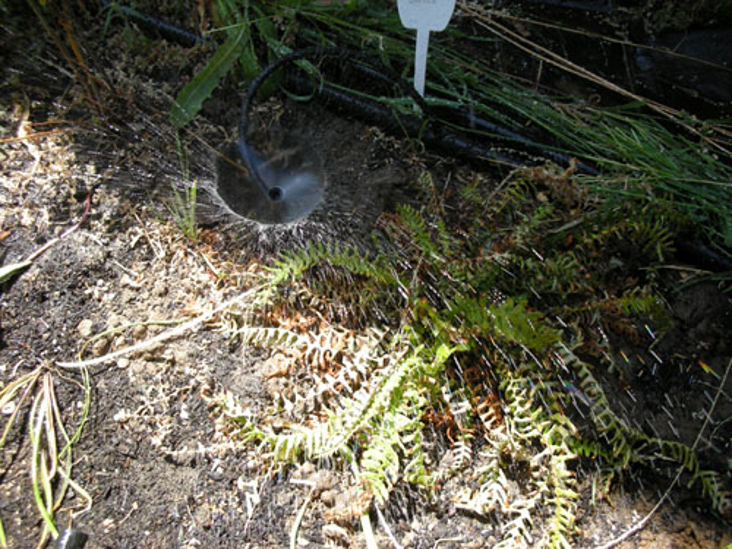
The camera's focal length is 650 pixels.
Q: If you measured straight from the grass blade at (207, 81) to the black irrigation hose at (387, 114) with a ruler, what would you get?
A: 13.8 cm
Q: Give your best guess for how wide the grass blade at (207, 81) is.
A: 1.7 cm
